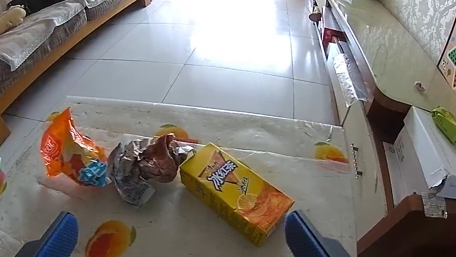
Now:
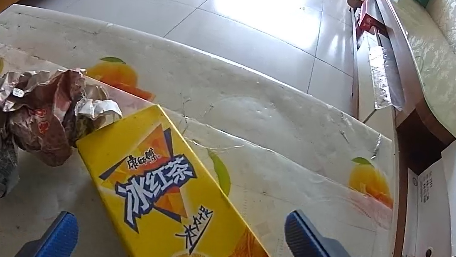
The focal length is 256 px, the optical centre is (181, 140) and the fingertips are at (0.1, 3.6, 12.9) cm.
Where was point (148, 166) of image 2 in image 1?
[217, 167]
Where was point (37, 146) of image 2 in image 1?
[159, 173]
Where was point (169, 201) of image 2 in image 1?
[230, 177]
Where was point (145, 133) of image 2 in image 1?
[210, 155]
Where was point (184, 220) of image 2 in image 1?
[238, 183]
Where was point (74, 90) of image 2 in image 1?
[173, 144]
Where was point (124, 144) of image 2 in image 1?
[203, 161]
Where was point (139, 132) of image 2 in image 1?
[208, 155]
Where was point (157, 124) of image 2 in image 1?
[214, 150]
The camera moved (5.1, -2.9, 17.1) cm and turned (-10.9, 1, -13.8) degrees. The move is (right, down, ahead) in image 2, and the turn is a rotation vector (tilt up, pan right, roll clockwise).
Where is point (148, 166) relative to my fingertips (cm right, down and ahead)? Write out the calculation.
Match in image 1: (217, 167)
Lens distortion: small
Corrected for the turn = (217, 167) rotated by (10.9, -1, 13.8) degrees = (211, 126)
Parallax in x = 211 - 148 = 63 px
Pixels from centre = 211 - 181 = 30 px
Depth = (focal length · move right - pixels from centre · move ahead) / parallax = (256 · 5.1 - 30 · 17.1) / 63 = (1305.6 - 513) / 63 = 792.6 / 63 = 12.6 cm
Right of the camera = (x - centre x) · depth / focal length = (148 - 181) · 12.6 / 256 = -1.6 cm
Down from the camera = (y - centre y) · depth / focal length = (166 - 140) · 12.6 / 256 = 1.3 cm
Offset = (right, down, depth) - fingertips = (-1.6, 1.3, 12.6) - (0.1, 3.6, 12.9) = (-1.7, -2.3, -0.3) cm
Would the fingertips close on that exact spot? no
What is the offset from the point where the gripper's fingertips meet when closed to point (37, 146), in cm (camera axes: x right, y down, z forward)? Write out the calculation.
Match in image 1: (159, 173)
Lens distortion: too large to triangulate
Depth by eye ≈ 13.4 cm
Right of the camera ≈ -8.5 cm
Down from the camera ≈ 0.3 cm
Offset = (right, down, depth) - fingertips = (-8.5, 0.3, 13.4) - (0.1, 3.6, 12.9) = (-8.6, -3.3, 0.5) cm
Would the fingertips close on that exact spot? no
